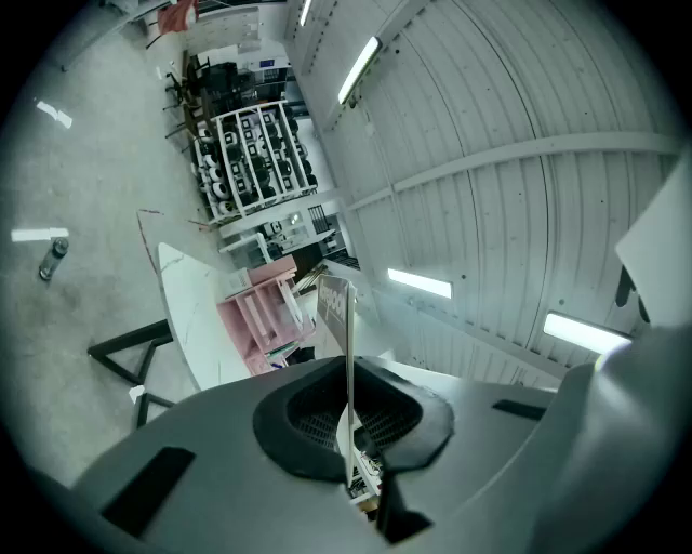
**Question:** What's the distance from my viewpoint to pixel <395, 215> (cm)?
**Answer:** 263.3 cm

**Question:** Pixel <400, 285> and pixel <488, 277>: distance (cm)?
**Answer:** 184.1 cm

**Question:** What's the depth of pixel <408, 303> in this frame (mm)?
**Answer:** 3052 mm

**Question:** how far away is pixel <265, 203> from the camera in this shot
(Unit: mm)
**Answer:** 2677 mm

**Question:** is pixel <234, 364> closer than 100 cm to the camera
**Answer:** yes

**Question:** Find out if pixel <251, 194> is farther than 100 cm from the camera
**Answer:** yes

